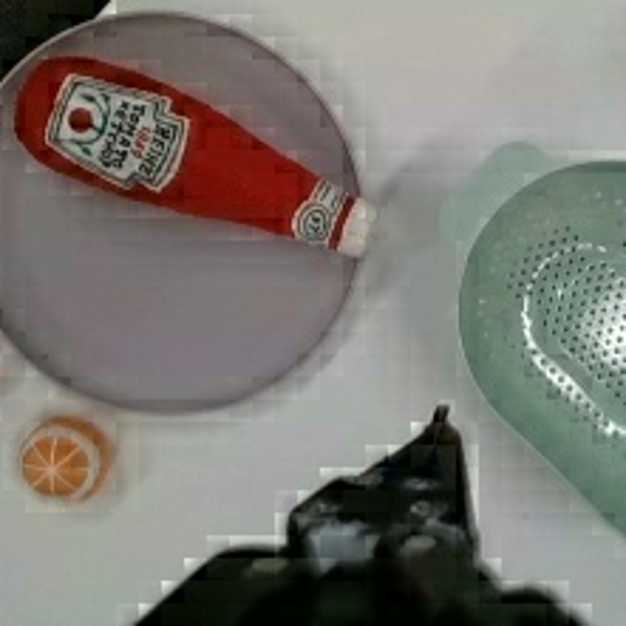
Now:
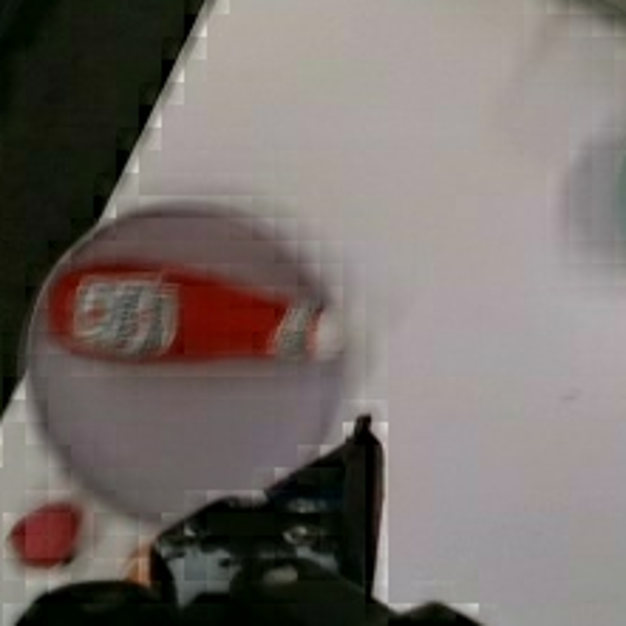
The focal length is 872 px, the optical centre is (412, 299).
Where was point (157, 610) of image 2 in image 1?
on the gripper
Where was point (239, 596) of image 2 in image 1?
on the gripper
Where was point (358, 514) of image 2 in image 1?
on the gripper
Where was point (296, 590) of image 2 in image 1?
on the gripper
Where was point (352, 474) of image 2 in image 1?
on the gripper
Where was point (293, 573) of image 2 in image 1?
on the gripper
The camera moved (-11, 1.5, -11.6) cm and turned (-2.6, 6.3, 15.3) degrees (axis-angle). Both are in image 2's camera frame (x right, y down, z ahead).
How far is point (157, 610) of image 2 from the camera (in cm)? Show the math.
Same point in image 1: it moves with the camera, so can't triangulate
Depth by eye ≈ 9.6 cm
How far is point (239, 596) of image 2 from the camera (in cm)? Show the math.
Same point in image 1: it moves with the camera, so can't triangulate
Depth by eye ≈ 10.3 cm
